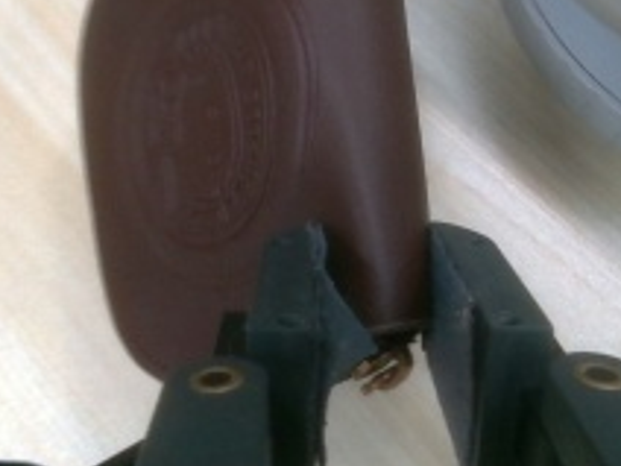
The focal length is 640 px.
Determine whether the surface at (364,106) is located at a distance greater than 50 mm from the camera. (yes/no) yes
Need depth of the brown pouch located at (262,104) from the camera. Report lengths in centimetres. About 11.7 cm.
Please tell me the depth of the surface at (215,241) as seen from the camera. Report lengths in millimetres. It's about 136 mm away.
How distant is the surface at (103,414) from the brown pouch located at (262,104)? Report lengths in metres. Somewhere around 0.098 m.
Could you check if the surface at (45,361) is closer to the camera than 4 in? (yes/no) no
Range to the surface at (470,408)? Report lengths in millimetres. Its depth is about 79 mm.
